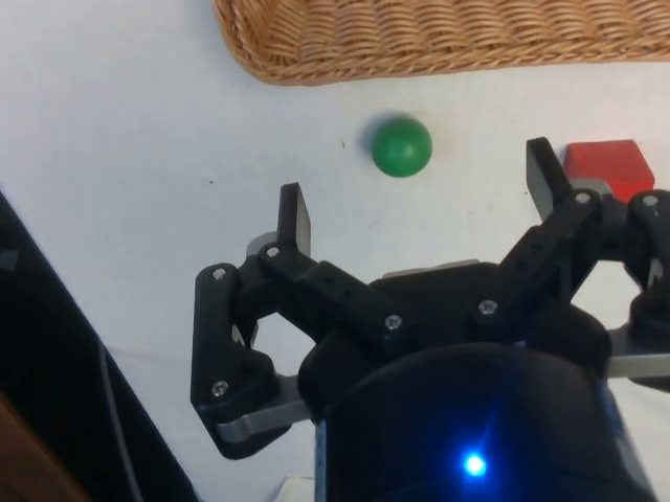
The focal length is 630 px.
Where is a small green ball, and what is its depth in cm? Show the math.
Pixel: (400, 144)
Opposite edges: (402, 117), (402, 177)
Size in the image = 177 - 117 = 60 px
Real size: about 4.2 cm
Distance from the camera = focal length * real size / size in the image = 630 * 4.2 / 60 = 44.1 cm
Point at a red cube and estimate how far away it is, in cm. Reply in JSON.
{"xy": [612, 168], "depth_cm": 45.7}
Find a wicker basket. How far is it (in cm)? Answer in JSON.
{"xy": [315, 53], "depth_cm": 38.0}
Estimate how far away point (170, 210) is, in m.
0.54
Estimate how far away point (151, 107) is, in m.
0.47
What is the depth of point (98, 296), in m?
0.62
